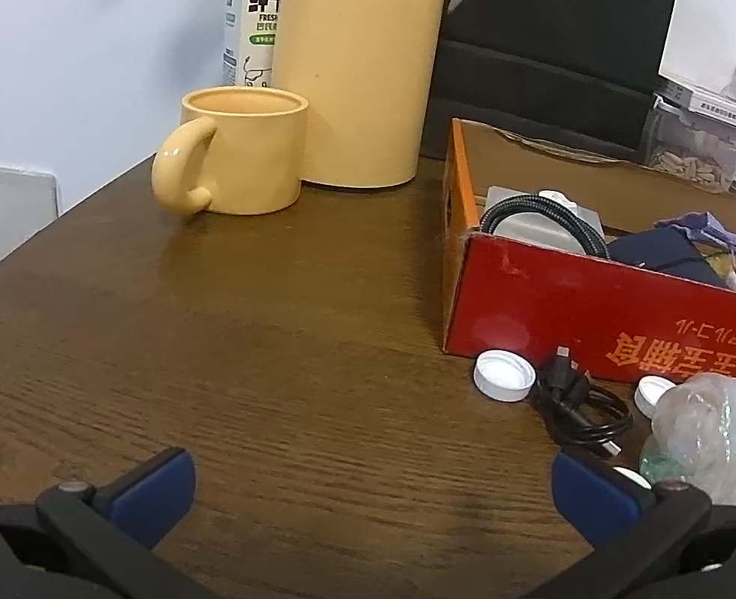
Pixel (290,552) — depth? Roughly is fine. 0.18 metres
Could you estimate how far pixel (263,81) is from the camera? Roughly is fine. 0.50 metres
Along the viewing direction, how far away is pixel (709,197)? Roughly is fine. 0.43 metres
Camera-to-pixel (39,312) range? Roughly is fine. 0.27 metres
